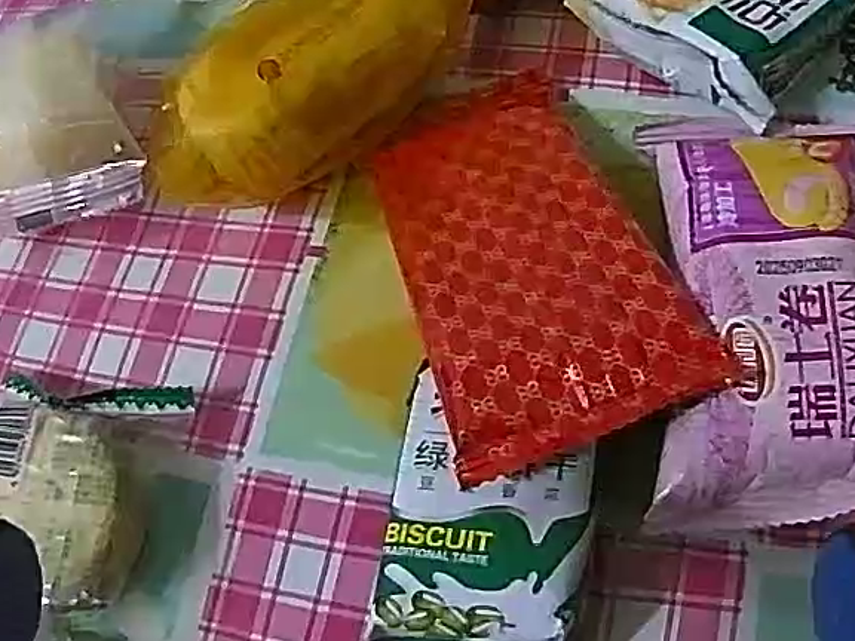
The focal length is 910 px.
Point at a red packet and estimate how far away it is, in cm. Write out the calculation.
Location: (555, 327)
Opposite edges: (414, 311), (640, 228)
Size in the image = √((640 - 414)² + (311 - 228)²) = 241 px
Physical size ≈ 5.4 cm
Depth = focal length · physical size / size in the image = 910 · 5.4 / 241 = 20.4 cm
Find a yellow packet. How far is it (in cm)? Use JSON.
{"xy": [324, 60], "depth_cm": 22.6}
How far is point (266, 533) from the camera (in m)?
0.208
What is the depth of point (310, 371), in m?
0.227
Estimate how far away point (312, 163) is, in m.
0.240
